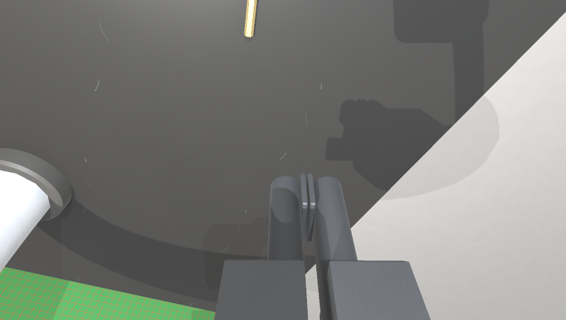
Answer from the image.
The horizontal offset in the image from the tool tip to the driver bit is 3.2 cm to the left.
The horizontal offset in the image from the tool tip to the spot at (15,28) is 20.8 cm to the left.
Relative to the end effector, the spot at (247,251) falls on the left.
